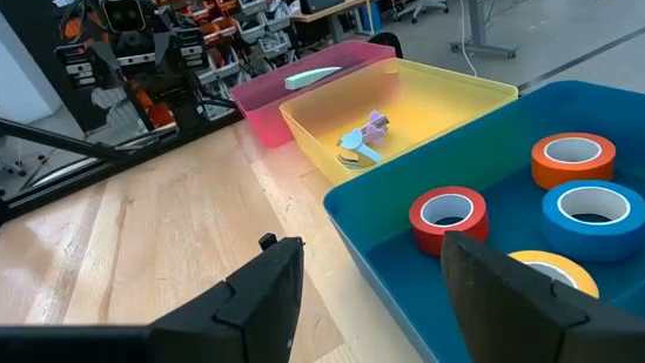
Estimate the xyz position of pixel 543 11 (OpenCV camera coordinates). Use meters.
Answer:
(2.050, -1.580, 3.421)

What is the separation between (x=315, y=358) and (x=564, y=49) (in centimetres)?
305.5

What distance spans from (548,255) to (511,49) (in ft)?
9.917

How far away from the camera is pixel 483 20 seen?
2.958 metres

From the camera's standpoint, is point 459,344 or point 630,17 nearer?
point 459,344

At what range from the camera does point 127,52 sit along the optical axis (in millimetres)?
511

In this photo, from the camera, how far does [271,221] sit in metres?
0.412

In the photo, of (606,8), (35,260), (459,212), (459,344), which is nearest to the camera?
(459,344)

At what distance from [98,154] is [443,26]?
159.14 inches

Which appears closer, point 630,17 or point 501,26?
point 630,17

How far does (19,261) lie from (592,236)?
65.7cm

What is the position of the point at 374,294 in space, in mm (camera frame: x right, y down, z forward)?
(39, 85, 285)

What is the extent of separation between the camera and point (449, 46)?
11.092 ft

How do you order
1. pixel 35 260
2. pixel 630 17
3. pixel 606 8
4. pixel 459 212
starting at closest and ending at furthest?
pixel 459 212 < pixel 35 260 < pixel 630 17 < pixel 606 8

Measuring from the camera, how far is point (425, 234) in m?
0.287

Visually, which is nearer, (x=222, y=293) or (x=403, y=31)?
(x=222, y=293)

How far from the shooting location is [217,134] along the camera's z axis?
717 mm

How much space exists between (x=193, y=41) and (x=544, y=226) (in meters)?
0.498

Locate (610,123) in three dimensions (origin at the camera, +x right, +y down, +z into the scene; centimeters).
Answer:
(24.0, -4.8, 30.5)

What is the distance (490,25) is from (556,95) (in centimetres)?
375.0

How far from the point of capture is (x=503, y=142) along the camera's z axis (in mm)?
334

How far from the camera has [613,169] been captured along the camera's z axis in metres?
0.312

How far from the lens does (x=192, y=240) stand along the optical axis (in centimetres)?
43.2
